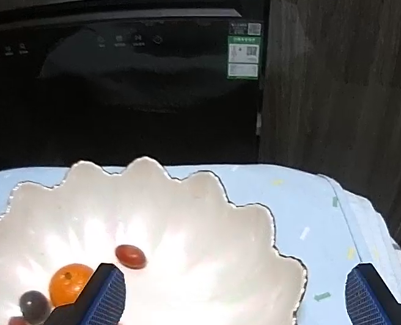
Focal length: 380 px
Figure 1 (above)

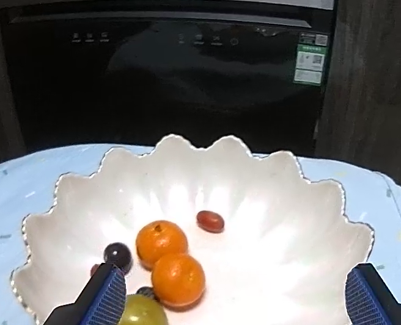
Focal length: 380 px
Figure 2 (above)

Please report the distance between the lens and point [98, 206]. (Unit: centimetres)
35.7

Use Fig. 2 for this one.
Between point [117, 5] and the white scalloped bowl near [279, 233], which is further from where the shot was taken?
point [117, 5]

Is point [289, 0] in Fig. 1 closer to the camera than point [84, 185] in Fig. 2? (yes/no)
No.

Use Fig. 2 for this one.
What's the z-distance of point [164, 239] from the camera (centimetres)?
31.5

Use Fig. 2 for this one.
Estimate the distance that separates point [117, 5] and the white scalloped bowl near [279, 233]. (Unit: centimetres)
43.1

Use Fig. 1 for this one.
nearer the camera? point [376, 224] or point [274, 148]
point [376, 224]

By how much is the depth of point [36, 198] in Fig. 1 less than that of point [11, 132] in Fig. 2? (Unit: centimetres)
40.6

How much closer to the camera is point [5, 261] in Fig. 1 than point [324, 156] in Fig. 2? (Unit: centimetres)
34.1

